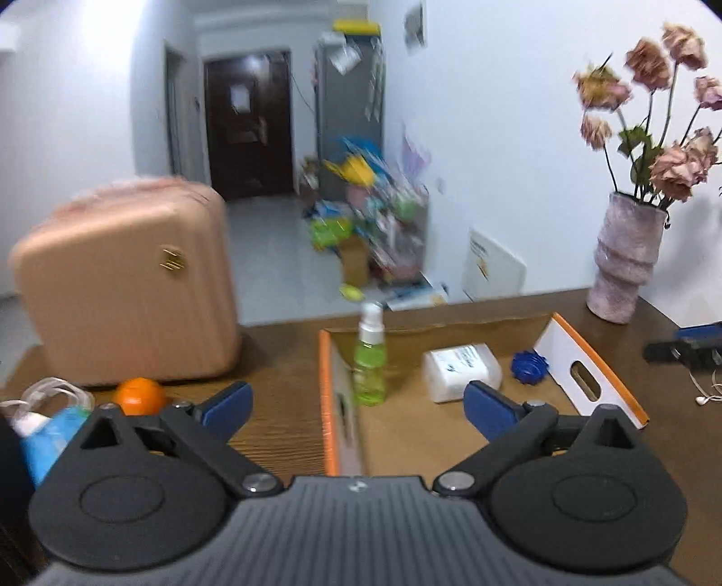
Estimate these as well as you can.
In terms of distance to the camera, which is greater: the orange-edged cardboard box at (587,356) or the pink ribbed vase at (627,266)? pink ribbed vase
So how far away from us is the green spray bottle at (370,361) in this picture? I need it in mm. Just the number. 359
Guess how far the tan suitcase at (127,289) is from the lens. I need it in mm. Just the number. 315
